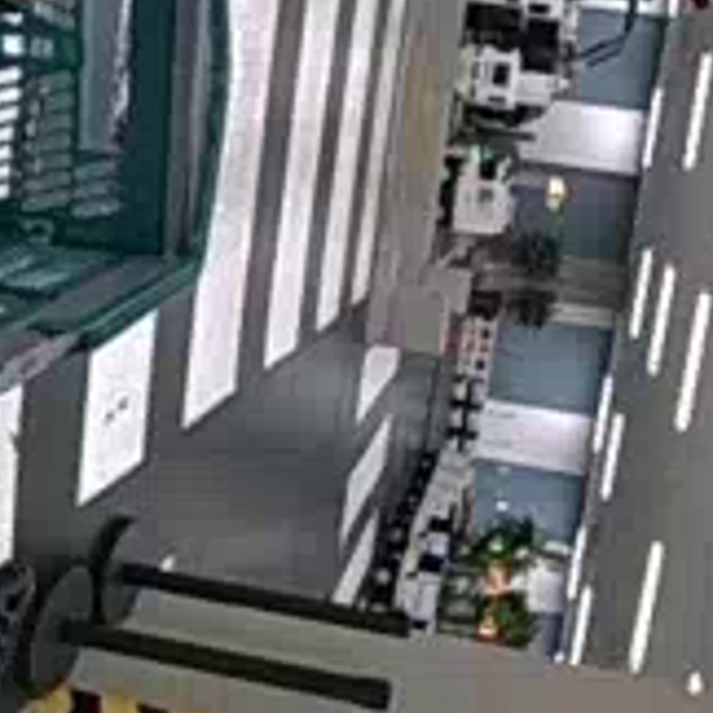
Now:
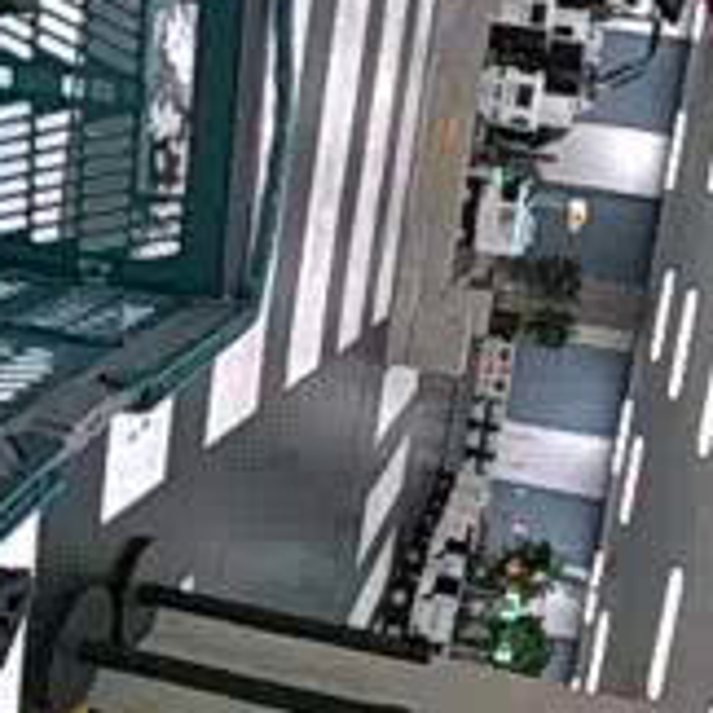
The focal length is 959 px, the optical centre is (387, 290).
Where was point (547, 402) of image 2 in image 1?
[529, 381]
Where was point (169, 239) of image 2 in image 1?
[112, 198]
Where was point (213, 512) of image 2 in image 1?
[195, 492]
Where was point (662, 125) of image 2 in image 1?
[639, 102]
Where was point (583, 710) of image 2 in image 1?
[564, 682]
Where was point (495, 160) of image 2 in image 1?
[472, 139]
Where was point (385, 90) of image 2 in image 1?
[359, 67]
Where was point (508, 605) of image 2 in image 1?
[492, 581]
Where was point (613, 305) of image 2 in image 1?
[595, 283]
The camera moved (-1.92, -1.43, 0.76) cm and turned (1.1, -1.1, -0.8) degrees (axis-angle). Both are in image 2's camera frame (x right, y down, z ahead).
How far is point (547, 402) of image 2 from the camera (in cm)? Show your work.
Same point in image 1: (529, 381)
Lens distortion: small
With the camera's turn undone = (529, 381) rotated by (-1.1, 1.1, 0.8) degrees = (547, 402)
Disparity in x = 547 - 547 = 0 px, too small to triangulate
Depth by eye ≈ 1414.1 cm
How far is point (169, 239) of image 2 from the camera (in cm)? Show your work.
Same point in image 1: (112, 198)
Lens distortion: small
With the camera's turn undone = (112, 198) rotated by (-1.1, 1.1, 0.8) degrees = (133, 213)
Disparity in x = 133 - 169 = -36 px
Pixels from centre = 133 - 387 = -254 px
Depth = (focal length × move right - pixels from centre × move ahead) / disparity = (959 × (-1.92) - (-254) × 0.76) / (-36) = (-1841.28 - (-193.04)) / (-36) = -1648.24 / (-36) = 45.8 cm
